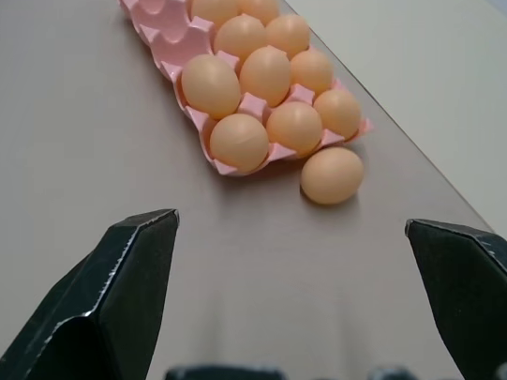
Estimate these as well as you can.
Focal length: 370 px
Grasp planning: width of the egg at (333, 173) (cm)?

4.3 centimeters

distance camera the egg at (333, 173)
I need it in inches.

10.0 inches

